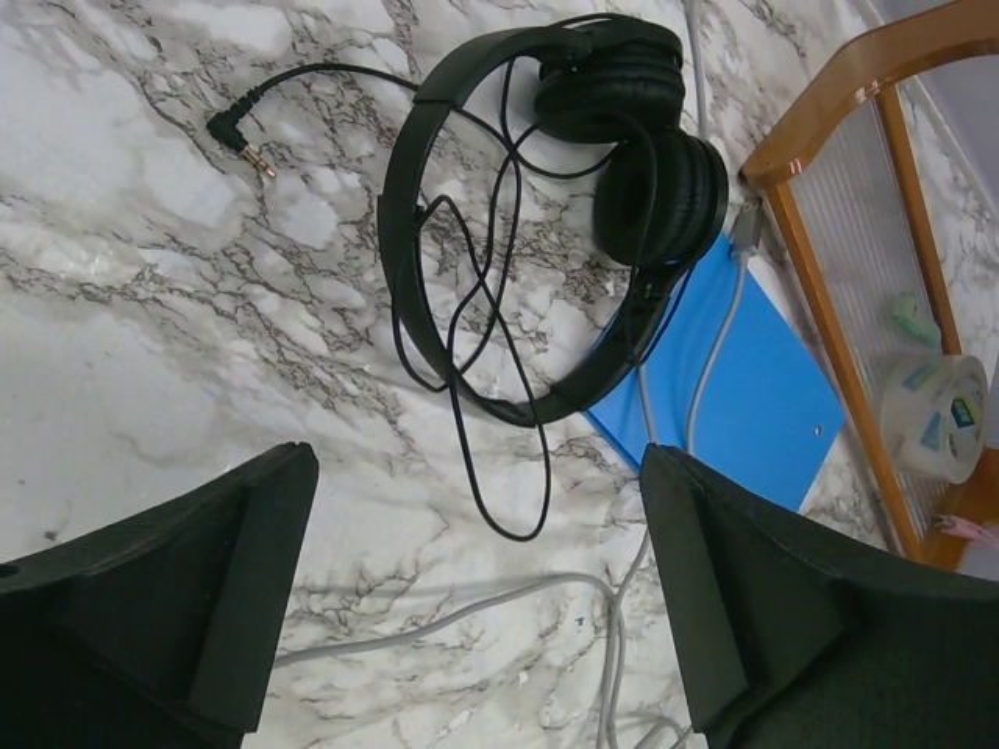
Question: what's the forward distance to the black headphones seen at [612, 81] from the fingertips along the gripper's pointing direction
(Unit: centimeters) Leave out the unit.
Answer: 17.8

Question: quick check: the black headphones left or right of the tool tip
Answer: right

Question: How far is it, along the gripper's heading, from the fingertips to the blue folder in centimeters? Leave out the unit.
Answer: 17.5

Question: Which way should the end effector shift to line up with the blue folder, left or right?
Answer: right

